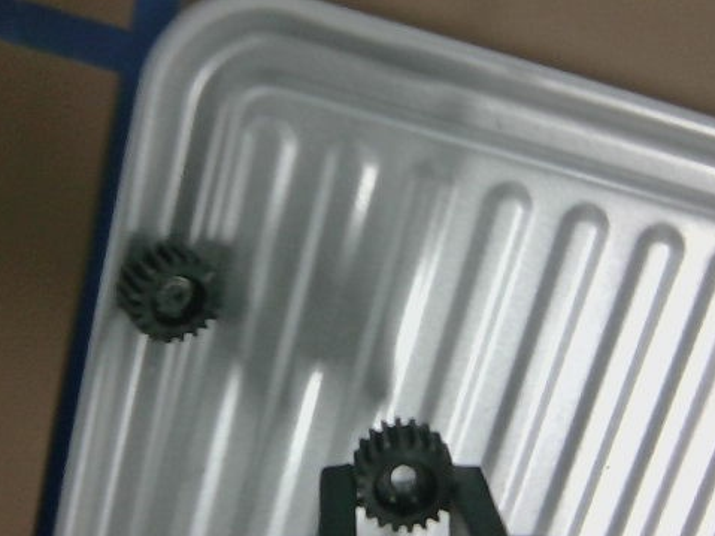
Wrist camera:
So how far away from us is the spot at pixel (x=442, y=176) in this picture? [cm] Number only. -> 17.1
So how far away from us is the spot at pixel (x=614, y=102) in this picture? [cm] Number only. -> 16.3
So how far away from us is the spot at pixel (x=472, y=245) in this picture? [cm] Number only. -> 17.5
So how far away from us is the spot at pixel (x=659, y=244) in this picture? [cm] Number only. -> 17.7
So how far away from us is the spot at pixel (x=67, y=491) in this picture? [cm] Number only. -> 17.3
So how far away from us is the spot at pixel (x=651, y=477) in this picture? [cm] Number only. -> 19.2
